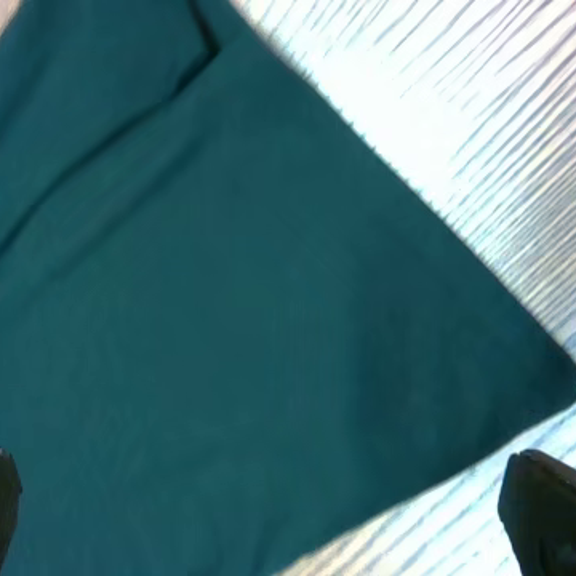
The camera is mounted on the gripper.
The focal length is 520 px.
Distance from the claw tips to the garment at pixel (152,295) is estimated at 221 millimetres.
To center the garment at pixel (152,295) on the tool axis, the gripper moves 64 millimetres left and 60 millimetres down.
